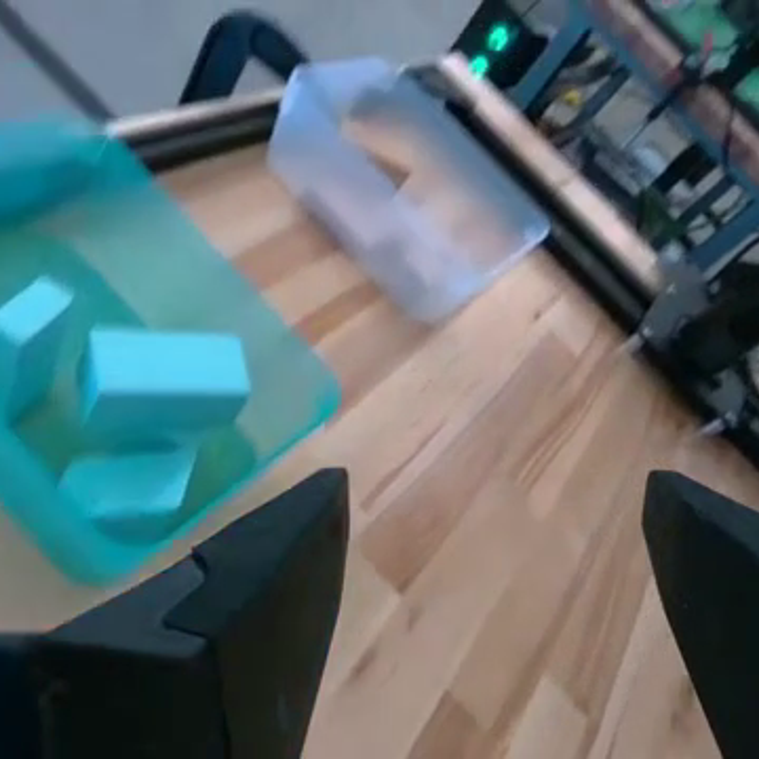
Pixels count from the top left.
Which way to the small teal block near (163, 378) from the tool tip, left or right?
Left.
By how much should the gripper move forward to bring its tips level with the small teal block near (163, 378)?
15.6 cm.
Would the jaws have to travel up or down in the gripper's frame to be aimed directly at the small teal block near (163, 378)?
Down.
